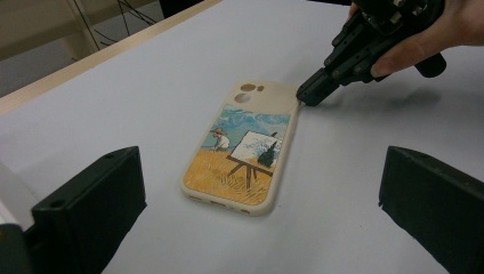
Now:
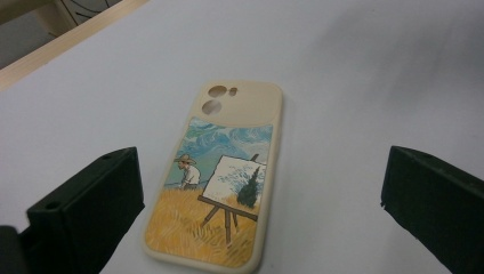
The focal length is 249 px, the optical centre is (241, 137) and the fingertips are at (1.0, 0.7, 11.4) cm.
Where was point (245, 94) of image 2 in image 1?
[270, 90]
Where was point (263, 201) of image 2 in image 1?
[278, 164]
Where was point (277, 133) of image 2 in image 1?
[294, 120]
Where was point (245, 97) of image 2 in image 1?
[270, 93]
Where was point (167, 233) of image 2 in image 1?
[201, 178]
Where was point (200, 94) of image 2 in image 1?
[233, 89]
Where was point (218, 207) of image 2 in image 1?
[242, 164]
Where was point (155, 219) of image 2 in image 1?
[192, 169]
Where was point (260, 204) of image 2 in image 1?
[276, 166]
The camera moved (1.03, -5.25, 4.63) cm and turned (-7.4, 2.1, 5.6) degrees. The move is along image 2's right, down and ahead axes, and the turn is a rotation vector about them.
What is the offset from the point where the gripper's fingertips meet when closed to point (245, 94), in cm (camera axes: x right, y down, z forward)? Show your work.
Same point in image 1: (270, 90)
Lens distortion: small
Without the rotation = (270, 90) rotated by (7.4, -2.1, -5.6) degrees = (255, 54)
Shift in y = 54 − 94 = -40 px
Pixels from centre = 54 − 137 = -83 px
Depth = (focal length × move down − pixels from centre × move ahead) / shift = (249 × (-5.25) − (-83) × 4.63) / (-40) = (-1307.25 − (-384.29)) / (-40) = -922.96 / (-40) = 23.1 cm
Right of the camera = (x − centre x) × depth / focal length = (245 − 241) × 23.1 / 249 = 0.4 cm
Down from the camera = (y − centre y) × depth / focal length = (94 − 137) × 23.1 / 249 = -4.0 cm
From the fingertips = (right, down, depth) − fingertips = (0.4, -4.0, 23.1) − (1.0, 0.7, 11.4) = (-0.6, -4.7, 11.7) cm
Between the fingers? no
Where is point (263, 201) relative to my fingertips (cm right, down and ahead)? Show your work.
Same point in image 1: (278, 164)
Lens distortion: small
Without the rotation = (278, 164) rotated by (7.4, -2.1, -5.6) degrees = (269, 128)
Shift in y = 128 − 201 = -73 px
Pixels from centre = 128 − 137 = -9 px
Depth = (focal length × move down − pixels from centre × move ahead) / shift = (249 × (-5.25) − (-9) × 4.63) / (-73) = (-1307.25 − (-41.67)) / (-73) = -1265.58 / (-73) = 17.3 cm
Right of the camera = (x − centre x) × depth / focal length = (263 − 241) × 17.3 / 249 = 1.5 cm
Down from the camera = (y − centre y) × depth / focal length = (201 − 137) × 17.3 / 249 = 4.4 cm
From the fingertips = (right, down, depth) − fingertips = (1.5, 4.4, 17.3) − (1.0, 0.7, 11.4) = (0.5, 3.7, 5.9) cm
Between the fingers? no
